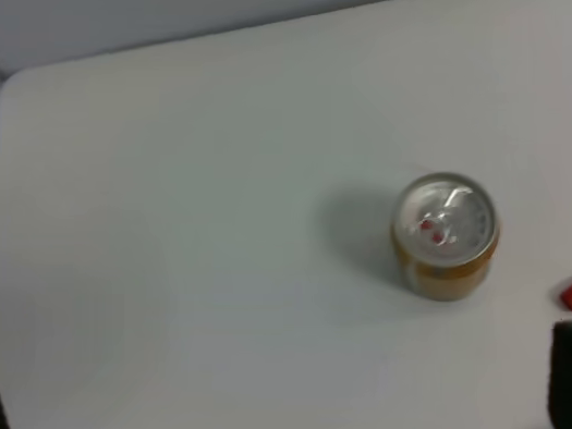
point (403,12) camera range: 57.3 centimetres
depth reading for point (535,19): 54.5 centimetres
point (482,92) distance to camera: 52.9 centimetres
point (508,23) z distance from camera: 54.8 centimetres
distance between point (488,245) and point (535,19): 25.2 centimetres
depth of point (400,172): 51.7 centimetres
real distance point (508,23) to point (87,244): 39.1 centimetres
